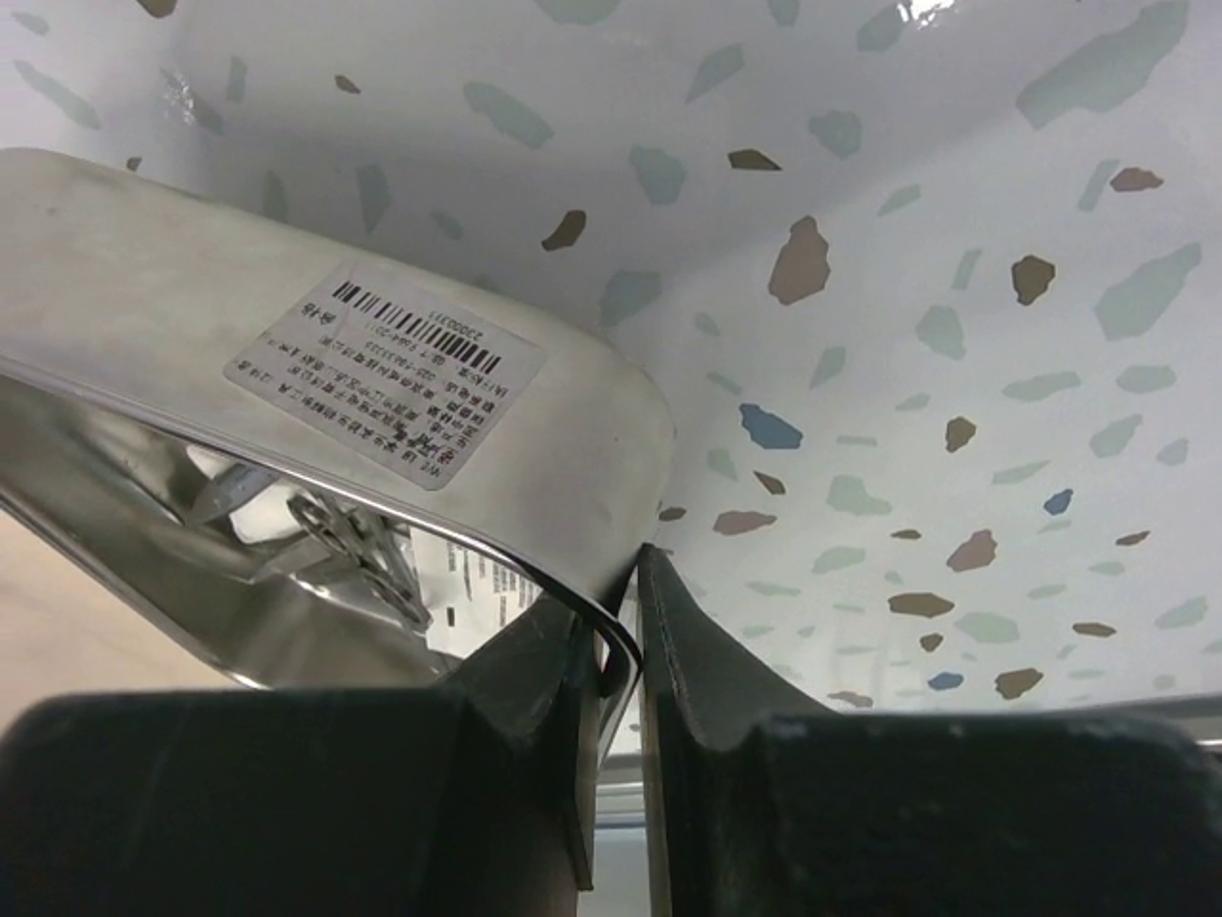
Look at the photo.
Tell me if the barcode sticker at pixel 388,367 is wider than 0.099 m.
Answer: No.
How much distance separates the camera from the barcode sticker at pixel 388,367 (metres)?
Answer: 0.123
